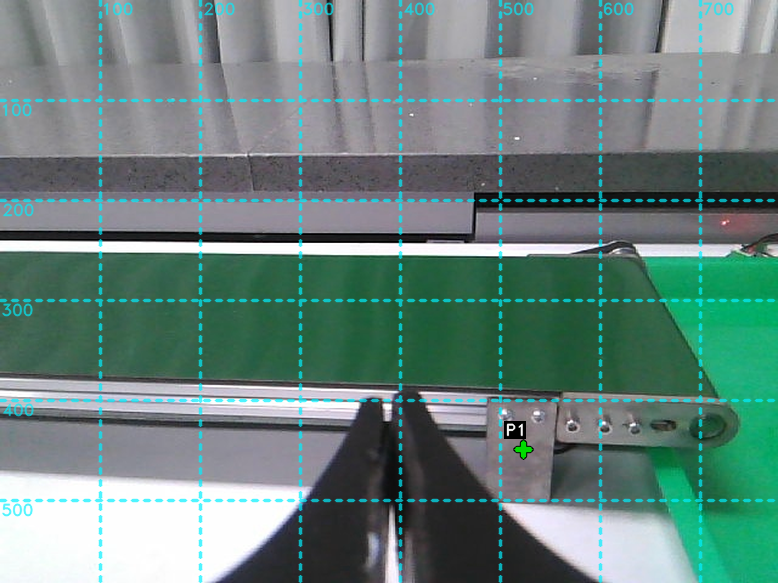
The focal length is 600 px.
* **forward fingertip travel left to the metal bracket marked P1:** 155 millimeters
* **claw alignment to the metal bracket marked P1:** Right 65 millimeters / down 115 millimeters
